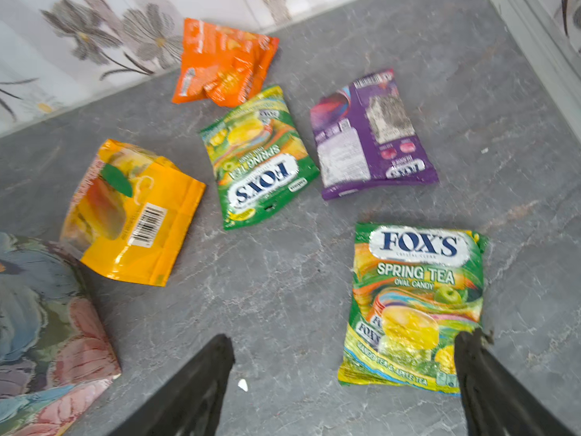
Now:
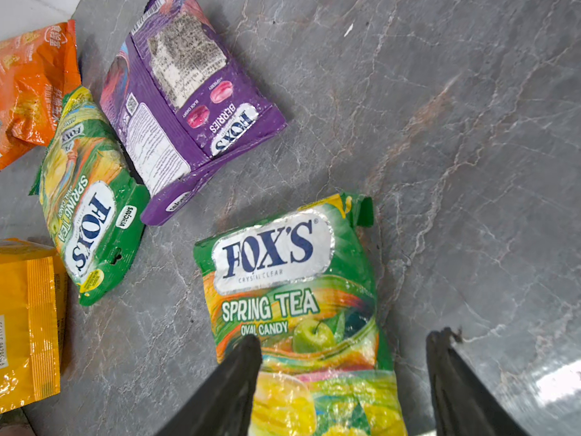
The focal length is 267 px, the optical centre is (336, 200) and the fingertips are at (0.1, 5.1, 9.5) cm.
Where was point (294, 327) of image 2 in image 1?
[437, 288]
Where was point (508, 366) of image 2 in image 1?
[533, 350]
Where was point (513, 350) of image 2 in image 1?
[537, 343]
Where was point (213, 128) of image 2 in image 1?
[393, 163]
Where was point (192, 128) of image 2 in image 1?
[382, 157]
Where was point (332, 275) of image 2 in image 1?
[464, 269]
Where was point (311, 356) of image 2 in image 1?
[445, 305]
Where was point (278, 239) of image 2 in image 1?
[433, 240]
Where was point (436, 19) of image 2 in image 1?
[533, 169]
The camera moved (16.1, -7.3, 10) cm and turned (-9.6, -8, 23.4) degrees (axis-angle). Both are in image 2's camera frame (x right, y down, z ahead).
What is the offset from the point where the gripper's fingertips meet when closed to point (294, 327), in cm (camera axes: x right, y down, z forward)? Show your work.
In image 1: (437, 288)
Lens distortion: small
With the camera's turn undone = (437, 288) rotated by (9.6, 8, -23.4) degrees = (497, 190)
Parallax in x = 497 - 294 = 203 px
Pixels from centre = 497 - 336 = 161 px
Depth = (focal length * move right - pixels from centre * move ahead) / parallax = (267 * 16.1 - 161 * 10) / 203 = (4298.7 - 1610) / 203 = 2688.7 / 203 = 13.2 cm
Right of the camera ≈ -2.1 cm
Down from the camera ≈ 5.9 cm
Offset = (right, down, depth) - fingertips = (-2.1, 5.9, 13.2) - (0.1, 5.1, 9.5) = (-2.2, 0.8, 3.7) cm
Would the fingertips close on that exact spot? no
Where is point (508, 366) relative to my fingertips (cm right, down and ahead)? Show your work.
In image 1: (533, 350)
Lens distortion: small
With the camera's turn undone = (533, 350) rotated by (9.6, 8, -23.4) degrees = (624, 210)
Parallax in y = 210 - 366 = -156 px
Pixels from centre = 210 - 200 = 10 px
Depth = (focal length * move down - pixels from centre * move ahead) / parallax = (267 * (-7.3) - 10 * 10) / (-156) = (-1949.1 - 100) / (-156) = -2049.1 / (-156) = 13.1 cm
Right of the camera ≈ 8.4 cm
Down from the camera ≈ 7.6 cm
Offset = (right, down, depth) - fingertips = (8.4, 7.6, 13.1) - (0.1, 5.1, 9.5) = (8.3, 2.5, 3.6) cm
Would the fingertips close on that exact spot? no
